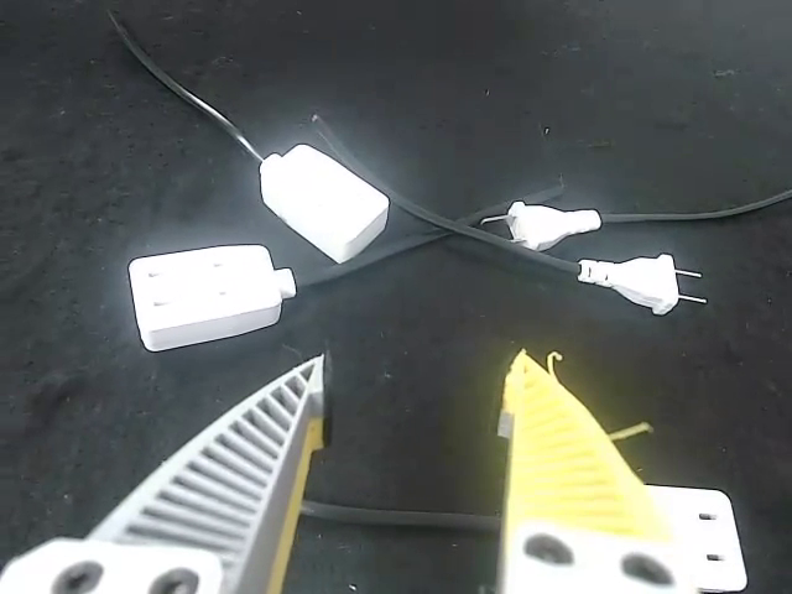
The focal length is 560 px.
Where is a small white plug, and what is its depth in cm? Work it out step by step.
Position in the image: (645, 281)
Edges: (639, 258), (643, 306)
Size in the image = √((643 − 639)² + (306 − 258)²) = 48 px
Real size ≈ 2.0 cm
Distance from the camera = focal length × real size / size in the image = 560 × 2.0 / 48 = 23.3 cm
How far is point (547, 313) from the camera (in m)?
0.227
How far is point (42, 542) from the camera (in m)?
0.167
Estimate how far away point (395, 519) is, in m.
0.182
